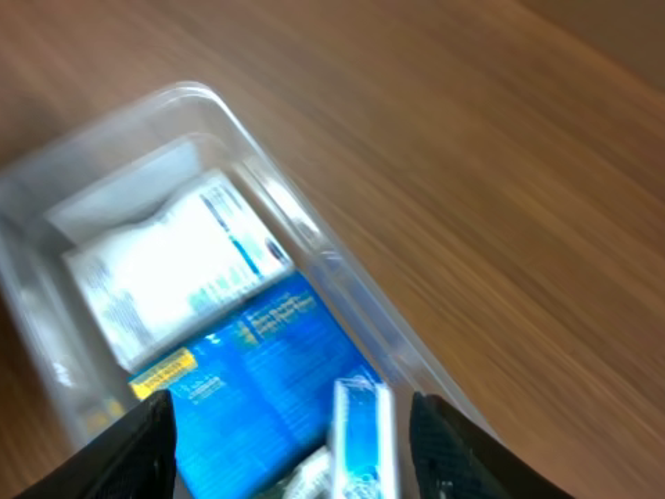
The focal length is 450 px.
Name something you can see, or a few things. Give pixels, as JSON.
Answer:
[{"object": "clear plastic rectangular tub", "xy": [74, 139]}]

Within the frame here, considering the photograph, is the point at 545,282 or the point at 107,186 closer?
the point at 107,186

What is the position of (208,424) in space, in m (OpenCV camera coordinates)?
(-0.063, 0.089, 0.225)

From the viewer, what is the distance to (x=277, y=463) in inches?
8.74

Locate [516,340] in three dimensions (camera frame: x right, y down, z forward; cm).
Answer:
(11.8, 5.8, 29.6)

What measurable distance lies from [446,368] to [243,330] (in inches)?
5.11

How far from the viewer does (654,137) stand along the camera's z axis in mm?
375

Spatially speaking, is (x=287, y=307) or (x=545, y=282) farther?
(x=545, y=282)

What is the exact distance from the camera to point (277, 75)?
14.73 inches

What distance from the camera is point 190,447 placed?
22.0 centimetres

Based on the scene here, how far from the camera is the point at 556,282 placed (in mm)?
316

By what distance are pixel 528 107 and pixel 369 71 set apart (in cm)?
13.5

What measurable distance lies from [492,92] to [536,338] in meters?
0.209

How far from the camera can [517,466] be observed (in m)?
0.064

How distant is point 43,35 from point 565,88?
45.5 centimetres

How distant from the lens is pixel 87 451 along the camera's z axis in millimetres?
64

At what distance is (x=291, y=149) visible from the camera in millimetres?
344

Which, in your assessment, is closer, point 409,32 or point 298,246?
point 298,246
